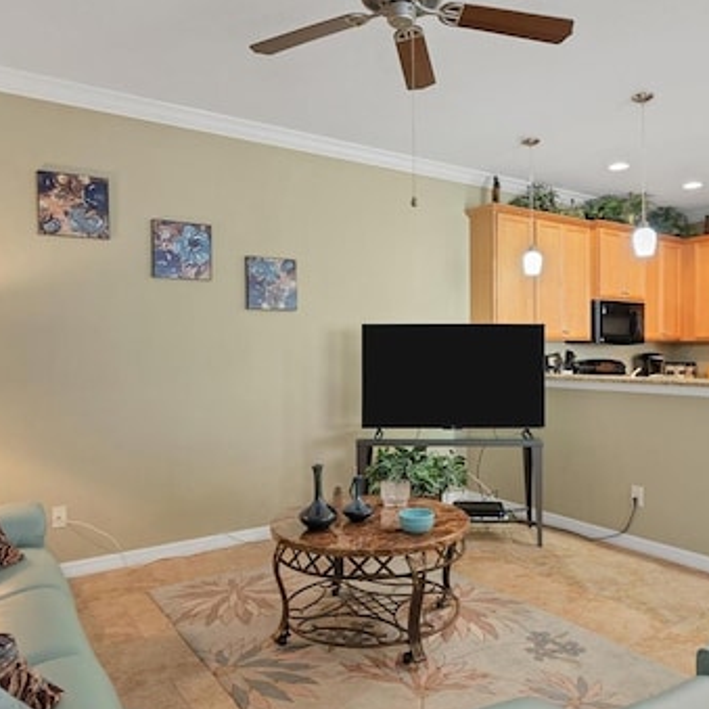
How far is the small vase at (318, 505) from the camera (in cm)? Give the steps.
Endpoints: (311, 465), (330, 528)
Actual span: about 27.1 cm
Span in the image = sqrt((330 - 311)^2 + (528 - 465)^2) = 66 px
Focal length: about 650 px
Distance from the camera = focal length * actual span / span in the image = 650 * 27.1 / 66 = 266.9 cm
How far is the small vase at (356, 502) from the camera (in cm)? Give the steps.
Endpoints: (353, 477), (364, 522)
Actual span: about 20.5 cm
Span in the image = sqrt((364 - 353)^2 + (522 - 477)^2) = 46 px
Distance from the camera = focal length * actual span / span in the image = 650 * 20.5 / 46 = 289.7 cm
